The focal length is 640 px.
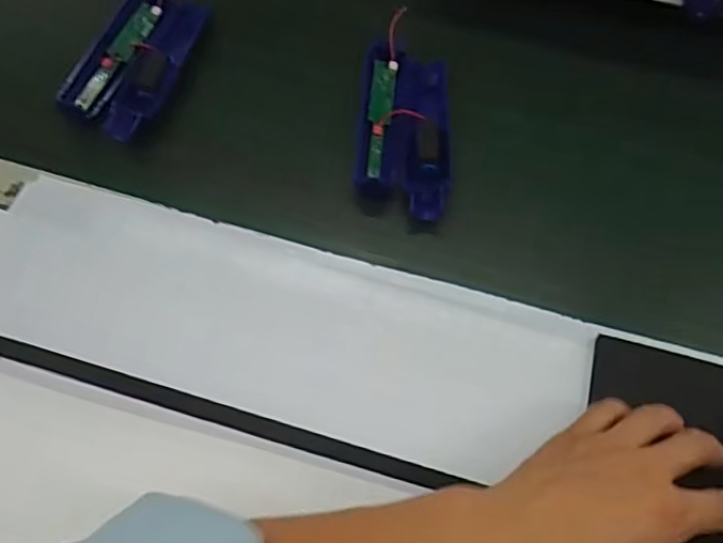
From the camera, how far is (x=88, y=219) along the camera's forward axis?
19.47 inches

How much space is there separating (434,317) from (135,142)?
0.295m

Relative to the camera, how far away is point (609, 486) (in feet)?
0.987

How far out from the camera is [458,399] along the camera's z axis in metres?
0.425

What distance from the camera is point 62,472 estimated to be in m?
0.430

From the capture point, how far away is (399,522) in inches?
10.74

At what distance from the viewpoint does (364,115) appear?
1.800 ft

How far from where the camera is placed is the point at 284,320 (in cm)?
45.7

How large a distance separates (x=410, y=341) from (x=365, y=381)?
4.1 centimetres

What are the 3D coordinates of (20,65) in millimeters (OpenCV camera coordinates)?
(-407, -246, 790)

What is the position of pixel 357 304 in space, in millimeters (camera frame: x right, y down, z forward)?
(-3, 23, 459)

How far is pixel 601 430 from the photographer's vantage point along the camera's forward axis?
13.48 inches

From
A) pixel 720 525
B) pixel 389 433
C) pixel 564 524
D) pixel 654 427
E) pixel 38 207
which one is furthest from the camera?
pixel 38 207

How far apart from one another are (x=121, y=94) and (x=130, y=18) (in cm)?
9.7

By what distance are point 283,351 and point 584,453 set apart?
214 mm

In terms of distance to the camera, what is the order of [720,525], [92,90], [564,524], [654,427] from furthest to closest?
[92,90] → [654,427] → [720,525] → [564,524]

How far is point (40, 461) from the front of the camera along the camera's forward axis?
428mm

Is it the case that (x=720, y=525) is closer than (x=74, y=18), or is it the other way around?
(x=720, y=525)

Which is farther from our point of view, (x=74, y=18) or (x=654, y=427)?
(x=74, y=18)

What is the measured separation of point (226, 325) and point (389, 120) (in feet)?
0.727

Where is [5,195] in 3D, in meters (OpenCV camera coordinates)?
(-0.274, -0.059, 0.509)

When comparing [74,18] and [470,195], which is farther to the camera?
[74,18]

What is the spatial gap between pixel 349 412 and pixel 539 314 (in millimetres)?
147
